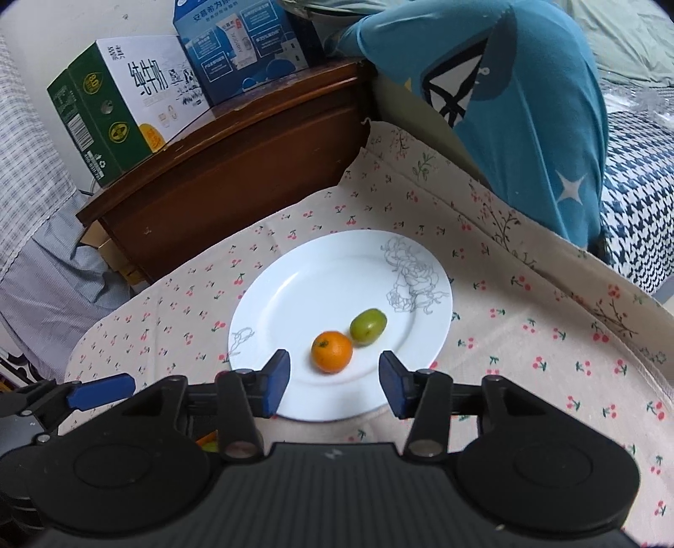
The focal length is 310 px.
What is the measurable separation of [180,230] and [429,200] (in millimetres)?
365

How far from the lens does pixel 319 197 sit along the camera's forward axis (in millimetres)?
423

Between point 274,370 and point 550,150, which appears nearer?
point 274,370

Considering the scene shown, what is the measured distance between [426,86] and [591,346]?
25.1 centimetres

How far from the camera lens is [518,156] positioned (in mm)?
163

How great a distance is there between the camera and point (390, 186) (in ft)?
1.17

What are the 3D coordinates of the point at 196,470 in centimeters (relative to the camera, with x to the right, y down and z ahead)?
(-2.5, 3.5, 4.7)

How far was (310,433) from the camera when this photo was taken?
210mm

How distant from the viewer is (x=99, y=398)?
0.539 ft

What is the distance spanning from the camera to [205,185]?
1.337 feet

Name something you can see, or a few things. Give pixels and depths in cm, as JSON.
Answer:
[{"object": "small orange", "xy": [332, 352], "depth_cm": 22.5}, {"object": "small green fruit", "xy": [368, 326], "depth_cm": 23.6}, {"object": "dark wooden cabinet", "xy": [227, 176], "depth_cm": 40.8}, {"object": "white plate", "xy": [320, 291], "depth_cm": 30.6}, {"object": "teal cushion", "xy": [526, 105], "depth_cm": 13.2}, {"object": "blue carton", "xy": [240, 47], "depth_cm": 45.3}]

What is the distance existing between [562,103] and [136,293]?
0.80 meters

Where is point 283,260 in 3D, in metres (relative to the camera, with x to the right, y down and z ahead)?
(-0.055, -0.025, 0.341)

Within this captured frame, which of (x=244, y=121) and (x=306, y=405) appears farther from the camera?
(x=244, y=121)

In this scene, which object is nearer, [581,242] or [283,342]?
[581,242]

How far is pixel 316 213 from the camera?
411 millimetres

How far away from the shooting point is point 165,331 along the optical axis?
34.6 cm

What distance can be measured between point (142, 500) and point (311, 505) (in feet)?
0.10
